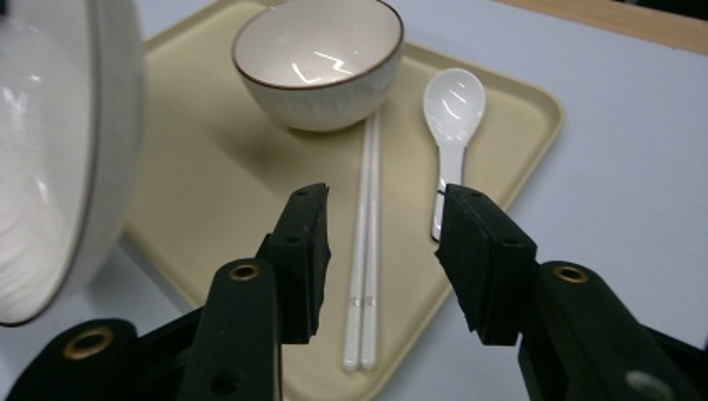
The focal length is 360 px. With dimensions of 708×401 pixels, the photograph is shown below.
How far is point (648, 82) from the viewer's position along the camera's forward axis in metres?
0.349

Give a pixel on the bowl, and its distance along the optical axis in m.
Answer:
(318,57), 0.350 m

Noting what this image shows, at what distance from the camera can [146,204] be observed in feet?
1.057

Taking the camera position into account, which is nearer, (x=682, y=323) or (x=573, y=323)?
(x=573, y=323)

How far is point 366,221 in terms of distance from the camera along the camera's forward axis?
0.292 metres

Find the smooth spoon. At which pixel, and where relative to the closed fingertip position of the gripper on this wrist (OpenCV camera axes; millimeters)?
[451,114], offset (82, -88, 218)

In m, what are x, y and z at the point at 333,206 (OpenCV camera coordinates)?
(-0.016, 0.004, 0.306)

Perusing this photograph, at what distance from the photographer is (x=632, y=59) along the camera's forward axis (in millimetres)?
371

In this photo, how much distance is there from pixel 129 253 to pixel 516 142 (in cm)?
34.3

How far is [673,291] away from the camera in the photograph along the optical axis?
239 millimetres

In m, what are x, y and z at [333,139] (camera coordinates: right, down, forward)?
(-0.018, -0.059, 0.346)

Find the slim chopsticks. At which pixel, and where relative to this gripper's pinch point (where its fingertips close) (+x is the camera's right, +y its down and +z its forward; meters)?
(364, 243), offset (0.001, 0.024, 0.170)

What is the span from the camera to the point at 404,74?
0.394 meters

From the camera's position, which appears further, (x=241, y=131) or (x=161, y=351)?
(x=241, y=131)

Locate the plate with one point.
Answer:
(59, 151)

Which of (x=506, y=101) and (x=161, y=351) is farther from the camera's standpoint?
(x=506, y=101)

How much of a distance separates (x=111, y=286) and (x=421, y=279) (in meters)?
0.239

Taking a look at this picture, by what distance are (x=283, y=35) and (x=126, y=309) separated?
272mm

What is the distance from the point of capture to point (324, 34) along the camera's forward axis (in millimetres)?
350

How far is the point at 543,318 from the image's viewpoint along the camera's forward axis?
6.9cm

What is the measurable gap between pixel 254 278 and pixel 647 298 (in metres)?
0.277
